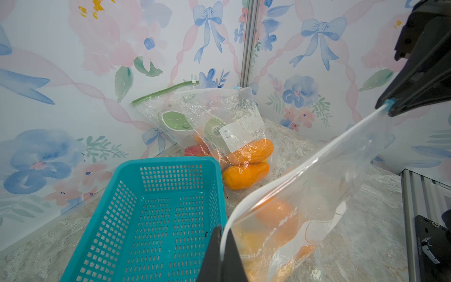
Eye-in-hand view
How far from the camera would you say the orange mango at (256,152) is?
(A) 1144 millimeters
(B) 460 millimeters
(C) 725 millimeters
(D) 1804 millimeters
B
How much jaw opening does the orange mango at (256,152) require?
(A) 25 millimeters
(B) 55 millimeters
(C) 264 millimeters
(D) 120 millimeters
B
I'm wondering how far the basket at (160,209) is from the orange mango at (256,152).
(A) 191 millimeters
(B) 306 millimeters
B
So how far away from us is the basket in this picture?
(A) 206 millimeters
(B) 432 millimeters
B
